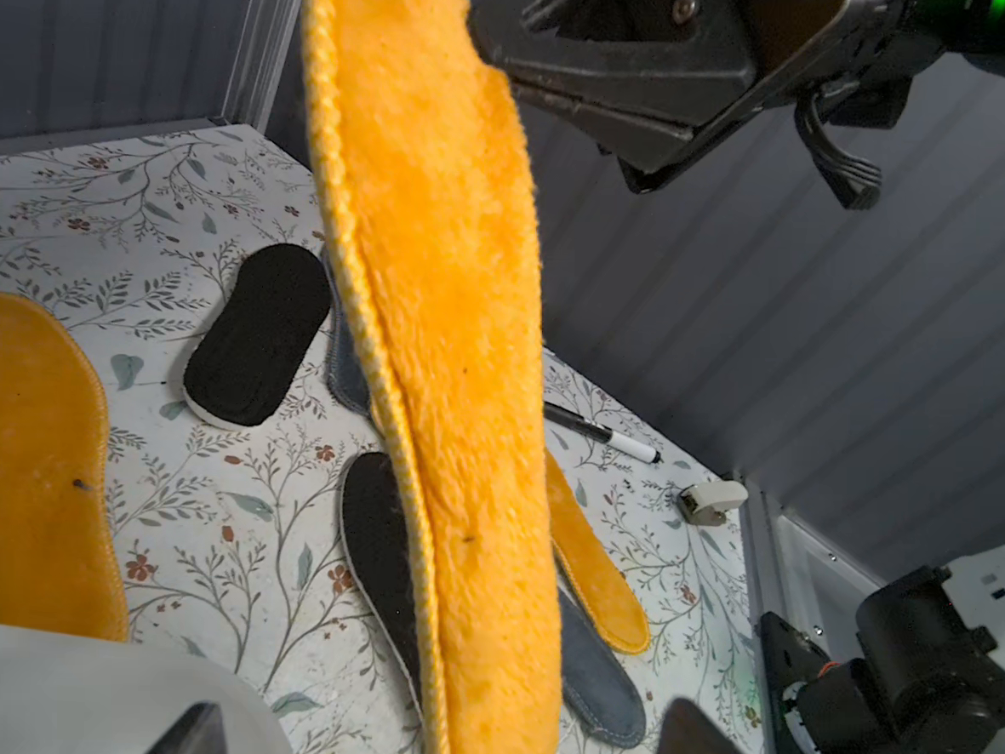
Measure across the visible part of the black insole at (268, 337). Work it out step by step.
Physical span ≈ 6.6 cm
Edge pixels: (221, 313), (303, 355)
Span in the image = √((303 − 221)² + (355 − 313)²) = 92 px
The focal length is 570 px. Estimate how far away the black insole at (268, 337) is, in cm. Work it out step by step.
Distance from the camera = focal length × physical span / span in the image = 570 × 6.6 / 92 = 40.9 cm
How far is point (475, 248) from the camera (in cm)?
13.4
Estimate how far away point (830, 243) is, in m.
0.55
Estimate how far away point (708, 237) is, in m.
0.59
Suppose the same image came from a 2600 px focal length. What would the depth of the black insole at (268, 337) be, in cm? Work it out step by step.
Distance from the camera = focal length × physical span / span in the image = 2600 × 6.6 / 92 = 186.5 cm
